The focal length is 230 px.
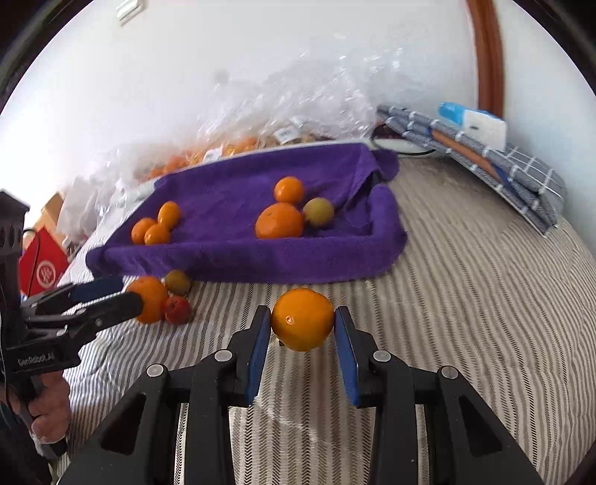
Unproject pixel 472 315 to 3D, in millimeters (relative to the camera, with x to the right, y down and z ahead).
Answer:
(120, 44, 124)

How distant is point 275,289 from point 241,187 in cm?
19.0

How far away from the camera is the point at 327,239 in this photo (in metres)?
0.150

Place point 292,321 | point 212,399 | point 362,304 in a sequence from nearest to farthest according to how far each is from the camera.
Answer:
1. point 212,399
2. point 292,321
3. point 362,304

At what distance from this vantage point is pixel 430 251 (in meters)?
0.174

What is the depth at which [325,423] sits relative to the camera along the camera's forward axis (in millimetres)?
99

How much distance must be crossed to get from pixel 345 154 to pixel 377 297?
21.2 cm

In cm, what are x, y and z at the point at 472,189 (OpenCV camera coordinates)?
(22.5, -8.3, 23.2)

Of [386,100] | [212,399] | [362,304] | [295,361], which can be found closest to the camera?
[212,399]

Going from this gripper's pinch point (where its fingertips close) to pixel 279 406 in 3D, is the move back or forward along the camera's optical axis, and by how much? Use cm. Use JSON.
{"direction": "back", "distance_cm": 1.9}

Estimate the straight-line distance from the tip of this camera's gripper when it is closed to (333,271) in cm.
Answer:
4.4

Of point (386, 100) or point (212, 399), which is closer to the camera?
point (212, 399)

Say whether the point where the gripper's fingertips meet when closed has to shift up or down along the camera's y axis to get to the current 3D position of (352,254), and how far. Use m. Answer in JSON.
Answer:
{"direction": "up", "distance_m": 0.036}

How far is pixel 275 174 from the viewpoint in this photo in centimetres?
30.9

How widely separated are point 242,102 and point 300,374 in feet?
1.608

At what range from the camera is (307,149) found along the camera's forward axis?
0.302m

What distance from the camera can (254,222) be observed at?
239mm

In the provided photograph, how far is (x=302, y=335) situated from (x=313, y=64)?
0.445m

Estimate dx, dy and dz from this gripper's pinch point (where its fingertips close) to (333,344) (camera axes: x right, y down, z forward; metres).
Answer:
(0.019, 0.020, 0.005)

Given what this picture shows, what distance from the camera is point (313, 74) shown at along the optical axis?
1.087 feet

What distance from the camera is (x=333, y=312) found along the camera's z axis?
11.5cm

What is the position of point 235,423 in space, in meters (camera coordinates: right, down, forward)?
(-0.038, 0.100, 0.103)

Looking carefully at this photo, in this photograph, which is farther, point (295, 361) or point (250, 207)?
point (250, 207)

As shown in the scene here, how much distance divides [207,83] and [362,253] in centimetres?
50.4

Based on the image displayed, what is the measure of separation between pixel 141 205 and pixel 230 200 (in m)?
0.151

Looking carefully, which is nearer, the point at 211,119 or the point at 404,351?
the point at 404,351

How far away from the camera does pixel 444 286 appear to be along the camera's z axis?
0.482 feet
